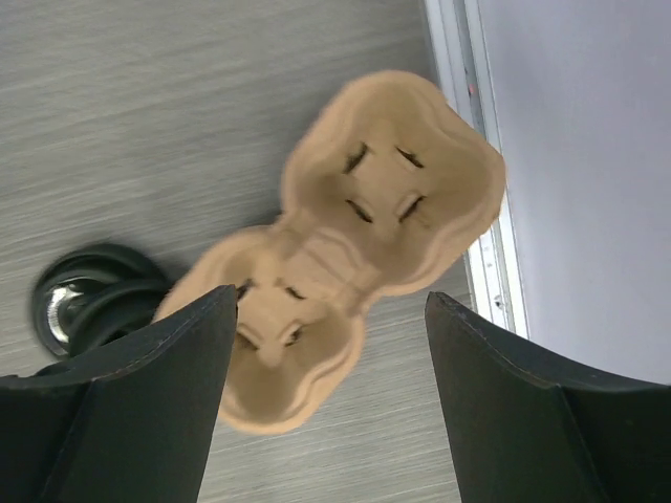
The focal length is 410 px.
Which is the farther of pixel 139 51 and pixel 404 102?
pixel 139 51

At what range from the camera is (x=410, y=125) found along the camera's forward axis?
8.76 inches

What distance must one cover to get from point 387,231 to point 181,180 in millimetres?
142

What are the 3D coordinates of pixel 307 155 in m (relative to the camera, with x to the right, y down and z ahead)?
(-0.015, -0.049, 0.213)

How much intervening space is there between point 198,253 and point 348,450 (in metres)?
0.186

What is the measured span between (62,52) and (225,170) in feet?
0.414

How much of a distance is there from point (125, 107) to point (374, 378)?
0.255m

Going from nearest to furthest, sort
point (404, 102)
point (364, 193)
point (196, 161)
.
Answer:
point (404, 102), point (364, 193), point (196, 161)

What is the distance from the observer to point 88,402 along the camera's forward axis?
61mm

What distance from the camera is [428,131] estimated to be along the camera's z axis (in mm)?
215

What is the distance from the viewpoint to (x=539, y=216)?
0.864 ft

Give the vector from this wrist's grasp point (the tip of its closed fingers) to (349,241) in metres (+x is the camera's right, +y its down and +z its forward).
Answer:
(0.010, -0.023, 0.074)

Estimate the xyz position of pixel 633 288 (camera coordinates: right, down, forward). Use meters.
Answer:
(0.140, 0.018, 0.192)

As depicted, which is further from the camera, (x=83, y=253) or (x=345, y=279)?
(x=83, y=253)

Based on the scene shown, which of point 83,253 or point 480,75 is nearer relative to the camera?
point 83,253

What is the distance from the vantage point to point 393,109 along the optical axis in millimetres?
218

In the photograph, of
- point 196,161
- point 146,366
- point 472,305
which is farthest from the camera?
point 472,305

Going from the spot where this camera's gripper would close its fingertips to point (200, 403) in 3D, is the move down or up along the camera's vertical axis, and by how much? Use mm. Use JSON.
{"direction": "down", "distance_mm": 24}

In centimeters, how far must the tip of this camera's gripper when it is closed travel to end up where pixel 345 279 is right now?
7.6

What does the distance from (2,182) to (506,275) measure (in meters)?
0.353

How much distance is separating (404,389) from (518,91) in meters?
0.222

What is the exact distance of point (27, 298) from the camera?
11.23 inches

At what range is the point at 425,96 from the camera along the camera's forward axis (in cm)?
20.4

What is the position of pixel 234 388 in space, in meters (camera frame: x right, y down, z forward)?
(-0.060, 0.080, 0.238)

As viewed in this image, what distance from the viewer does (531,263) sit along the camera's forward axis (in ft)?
0.925

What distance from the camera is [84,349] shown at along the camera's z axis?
236 mm

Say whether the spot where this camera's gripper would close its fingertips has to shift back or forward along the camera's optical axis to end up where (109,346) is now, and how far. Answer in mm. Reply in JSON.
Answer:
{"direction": "back", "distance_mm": 59}
